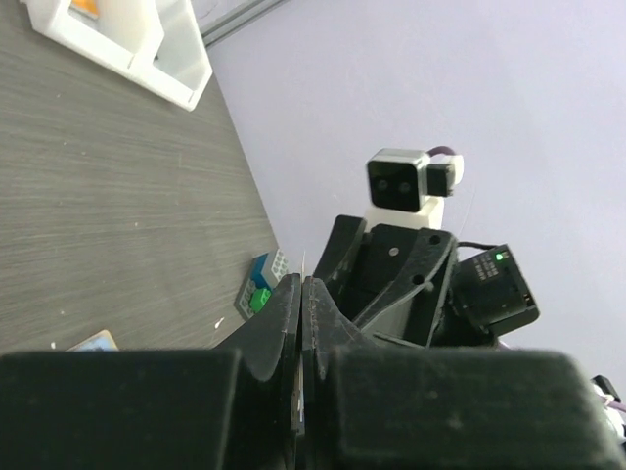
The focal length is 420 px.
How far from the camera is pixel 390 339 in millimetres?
250

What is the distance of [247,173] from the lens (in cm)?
81.2

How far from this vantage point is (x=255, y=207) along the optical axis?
787mm

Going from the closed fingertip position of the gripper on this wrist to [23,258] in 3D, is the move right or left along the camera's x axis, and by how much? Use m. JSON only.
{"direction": "left", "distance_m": 0.226}

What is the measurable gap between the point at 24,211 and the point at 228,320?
287mm

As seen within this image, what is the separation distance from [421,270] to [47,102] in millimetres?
395

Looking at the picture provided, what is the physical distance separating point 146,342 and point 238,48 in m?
0.677

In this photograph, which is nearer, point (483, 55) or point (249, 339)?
point (249, 339)

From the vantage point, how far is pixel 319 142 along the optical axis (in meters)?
0.825

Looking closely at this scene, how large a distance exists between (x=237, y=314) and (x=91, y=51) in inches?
14.49

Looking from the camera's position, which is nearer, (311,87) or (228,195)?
(228,195)

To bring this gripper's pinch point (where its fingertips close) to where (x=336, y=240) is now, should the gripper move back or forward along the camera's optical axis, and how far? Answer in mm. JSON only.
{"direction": "forward", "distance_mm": 153}

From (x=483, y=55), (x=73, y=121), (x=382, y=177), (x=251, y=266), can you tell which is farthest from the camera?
(x=483, y=55)

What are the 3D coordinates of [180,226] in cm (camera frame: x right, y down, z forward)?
(-17.2, -1.1, 54.6)

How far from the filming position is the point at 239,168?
0.781m

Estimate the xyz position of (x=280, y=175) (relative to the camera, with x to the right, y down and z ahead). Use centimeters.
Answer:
(-6.6, -11.8, 84.8)

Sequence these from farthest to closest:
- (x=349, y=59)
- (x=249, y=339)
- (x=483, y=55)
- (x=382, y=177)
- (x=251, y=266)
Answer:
(x=349, y=59) > (x=483, y=55) > (x=251, y=266) > (x=382, y=177) > (x=249, y=339)

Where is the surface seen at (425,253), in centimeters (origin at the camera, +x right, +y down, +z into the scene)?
(7.2, 1.2, 27.2)

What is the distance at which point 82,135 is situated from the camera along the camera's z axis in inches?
17.36

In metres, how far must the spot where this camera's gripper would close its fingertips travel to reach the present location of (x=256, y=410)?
0.104

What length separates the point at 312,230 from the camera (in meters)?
0.829

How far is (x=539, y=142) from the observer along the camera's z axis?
0.708 m

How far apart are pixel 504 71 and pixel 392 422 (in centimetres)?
81.6

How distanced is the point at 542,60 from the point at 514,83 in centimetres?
5.4

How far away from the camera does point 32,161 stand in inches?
14.64

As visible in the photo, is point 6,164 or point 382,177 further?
point 6,164

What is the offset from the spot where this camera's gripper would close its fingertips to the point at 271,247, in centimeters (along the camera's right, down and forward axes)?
(-7.3, 0.4, 64.0)
